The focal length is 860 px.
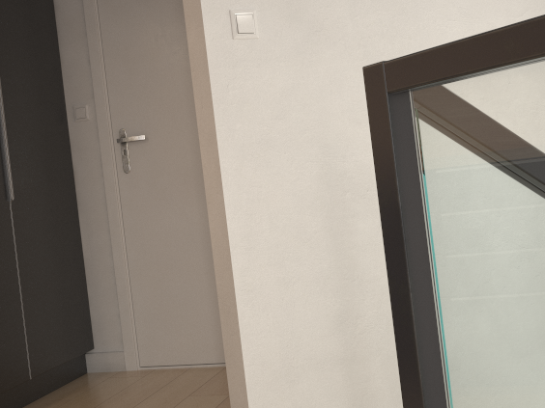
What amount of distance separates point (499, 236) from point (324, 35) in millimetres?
1371

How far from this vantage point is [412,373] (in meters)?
1.36

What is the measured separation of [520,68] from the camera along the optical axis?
1.13 meters

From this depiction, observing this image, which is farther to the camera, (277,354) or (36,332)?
(36,332)

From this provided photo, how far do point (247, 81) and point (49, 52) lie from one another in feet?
6.59

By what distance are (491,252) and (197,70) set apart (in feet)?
4.24

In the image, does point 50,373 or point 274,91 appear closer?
point 274,91

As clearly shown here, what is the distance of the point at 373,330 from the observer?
2.50 metres

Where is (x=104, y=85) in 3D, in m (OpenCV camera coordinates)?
(-0.81, -0.57, 4.07)

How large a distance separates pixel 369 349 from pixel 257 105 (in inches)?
30.4

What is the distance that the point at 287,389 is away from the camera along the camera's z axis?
2352 mm

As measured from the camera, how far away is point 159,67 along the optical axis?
157 inches

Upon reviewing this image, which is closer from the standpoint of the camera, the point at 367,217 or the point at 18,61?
the point at 367,217

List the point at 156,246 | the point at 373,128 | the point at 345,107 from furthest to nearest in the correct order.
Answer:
the point at 156,246 → the point at 345,107 → the point at 373,128

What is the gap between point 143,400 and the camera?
3.50 metres

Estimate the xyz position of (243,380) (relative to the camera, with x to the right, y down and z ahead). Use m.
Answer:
(-0.08, 0.47, 2.30)

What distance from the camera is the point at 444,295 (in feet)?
4.28

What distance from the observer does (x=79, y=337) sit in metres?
4.03

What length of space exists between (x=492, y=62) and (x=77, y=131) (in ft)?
10.6

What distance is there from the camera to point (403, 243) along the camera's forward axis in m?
1.34

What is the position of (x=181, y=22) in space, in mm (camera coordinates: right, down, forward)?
(-425, -847, 3954)

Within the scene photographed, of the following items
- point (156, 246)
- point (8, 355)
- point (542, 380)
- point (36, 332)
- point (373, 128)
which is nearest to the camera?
point (542, 380)

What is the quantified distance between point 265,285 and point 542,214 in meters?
1.27
